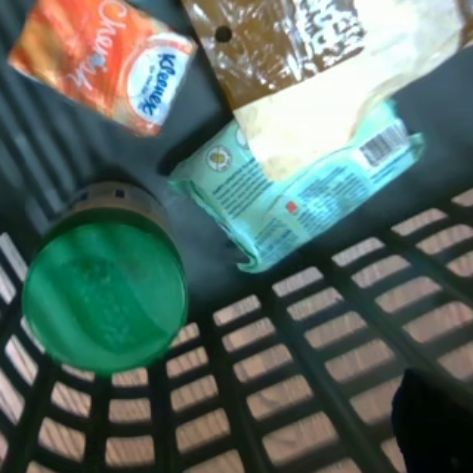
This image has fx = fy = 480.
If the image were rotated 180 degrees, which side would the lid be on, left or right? right
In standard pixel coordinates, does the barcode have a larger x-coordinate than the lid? yes
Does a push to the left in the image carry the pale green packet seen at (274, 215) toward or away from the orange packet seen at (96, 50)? toward
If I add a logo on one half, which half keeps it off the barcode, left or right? left
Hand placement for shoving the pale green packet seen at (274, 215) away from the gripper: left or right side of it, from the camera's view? left
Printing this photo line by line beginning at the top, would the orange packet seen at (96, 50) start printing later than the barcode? no
